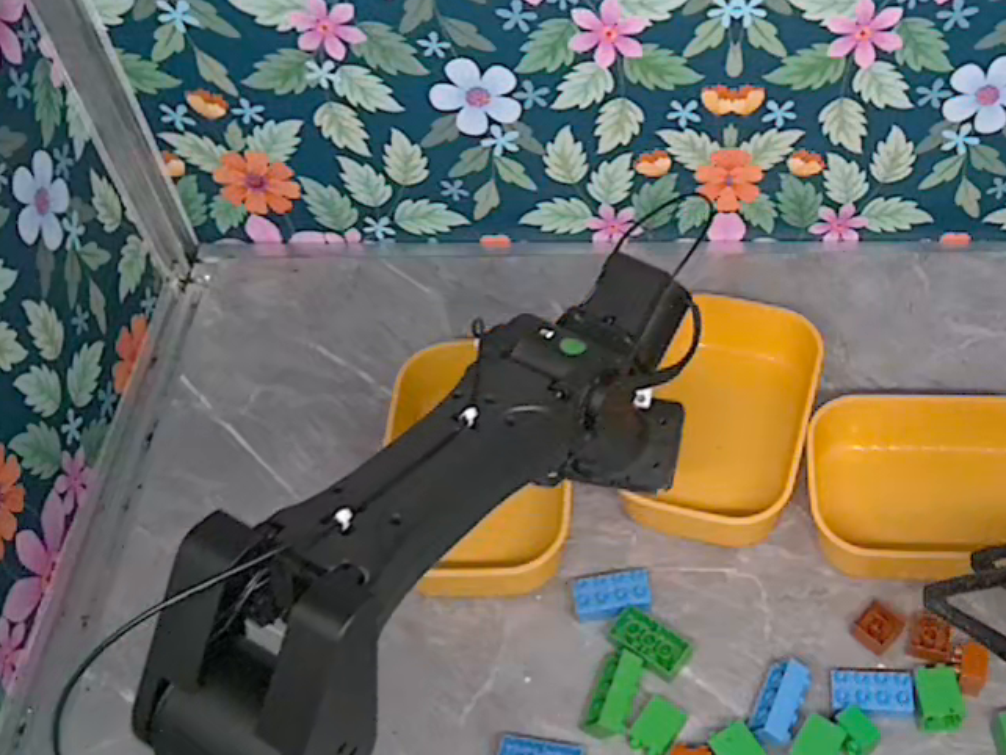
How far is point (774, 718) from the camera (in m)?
0.873
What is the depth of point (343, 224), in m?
1.233
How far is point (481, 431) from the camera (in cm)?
58.9
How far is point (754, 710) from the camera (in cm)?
90.2
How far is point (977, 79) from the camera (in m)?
1.105
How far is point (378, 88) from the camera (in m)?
1.105
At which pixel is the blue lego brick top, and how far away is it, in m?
(604, 596), 0.956 m
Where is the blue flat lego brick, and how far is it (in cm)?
(873, 691), 89.8 cm
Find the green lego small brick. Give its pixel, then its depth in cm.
(817, 740), 86.9 cm
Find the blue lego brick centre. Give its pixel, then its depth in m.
(779, 699), 0.879 m
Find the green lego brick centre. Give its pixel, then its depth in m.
(936, 688), 0.896 m
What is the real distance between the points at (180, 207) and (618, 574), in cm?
63.4
